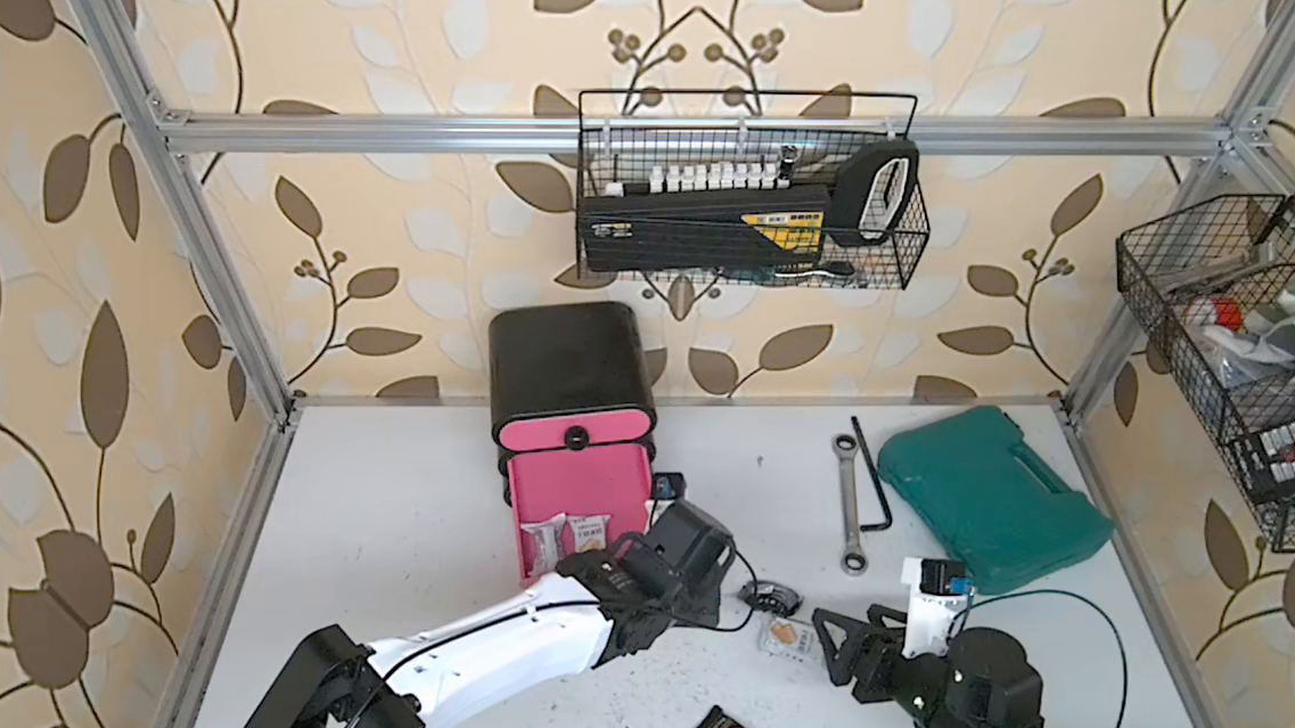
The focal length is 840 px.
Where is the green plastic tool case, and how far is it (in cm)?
(1001, 513), 108.5 cm
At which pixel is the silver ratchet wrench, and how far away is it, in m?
(853, 563), 1.047 m
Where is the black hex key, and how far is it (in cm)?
(854, 420), 120.0 cm
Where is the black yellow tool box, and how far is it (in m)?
(794, 210), 0.823 m
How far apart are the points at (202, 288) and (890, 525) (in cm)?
94.0
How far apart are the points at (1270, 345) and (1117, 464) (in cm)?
47.0
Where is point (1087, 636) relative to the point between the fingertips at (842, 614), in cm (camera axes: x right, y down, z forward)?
17.3, -0.3, -14.0
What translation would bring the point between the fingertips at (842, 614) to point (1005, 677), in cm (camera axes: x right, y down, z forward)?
7.0, 1.5, -21.4
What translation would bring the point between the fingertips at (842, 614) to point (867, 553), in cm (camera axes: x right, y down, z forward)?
8.5, -4.6, 20.6
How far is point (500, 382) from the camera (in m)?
1.027
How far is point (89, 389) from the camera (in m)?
0.838
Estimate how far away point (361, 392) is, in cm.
126.8
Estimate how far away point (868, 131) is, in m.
0.912
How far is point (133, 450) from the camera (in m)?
0.925
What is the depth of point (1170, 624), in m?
1.052
